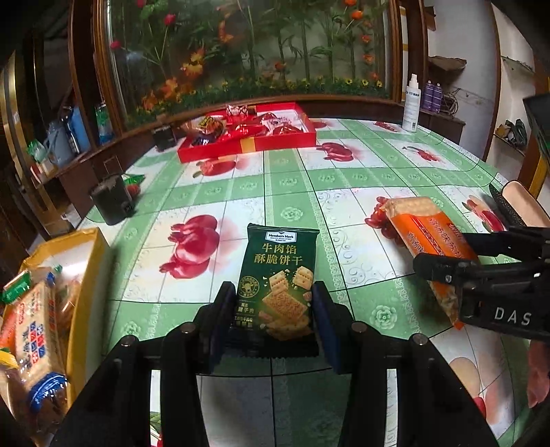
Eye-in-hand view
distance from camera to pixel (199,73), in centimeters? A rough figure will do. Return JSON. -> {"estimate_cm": 89}
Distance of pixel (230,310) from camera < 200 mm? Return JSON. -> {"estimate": true}
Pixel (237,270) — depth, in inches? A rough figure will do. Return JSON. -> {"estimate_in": 7}
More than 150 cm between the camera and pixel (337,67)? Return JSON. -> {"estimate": false}
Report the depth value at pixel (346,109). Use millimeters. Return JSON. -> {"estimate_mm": 1064}
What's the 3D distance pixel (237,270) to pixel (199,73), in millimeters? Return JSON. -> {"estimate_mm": 1226}
